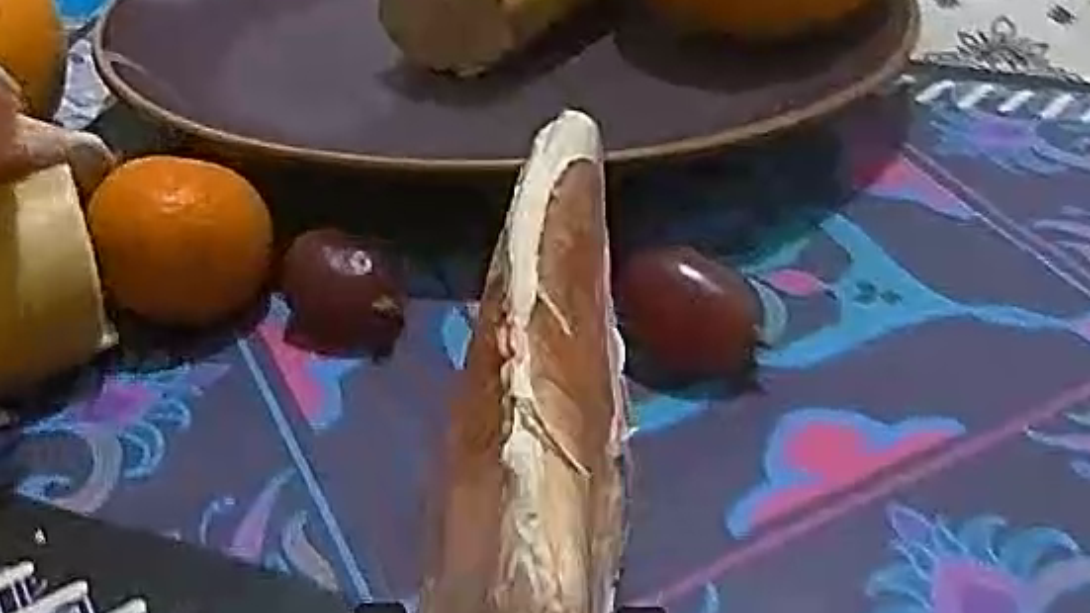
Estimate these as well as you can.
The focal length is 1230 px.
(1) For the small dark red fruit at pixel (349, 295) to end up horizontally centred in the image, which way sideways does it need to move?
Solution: right
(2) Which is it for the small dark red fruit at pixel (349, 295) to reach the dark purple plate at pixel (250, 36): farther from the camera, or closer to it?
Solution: farther
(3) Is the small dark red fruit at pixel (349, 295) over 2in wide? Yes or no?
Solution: no
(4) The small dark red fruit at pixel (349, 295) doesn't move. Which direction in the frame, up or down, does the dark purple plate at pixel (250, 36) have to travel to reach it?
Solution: down
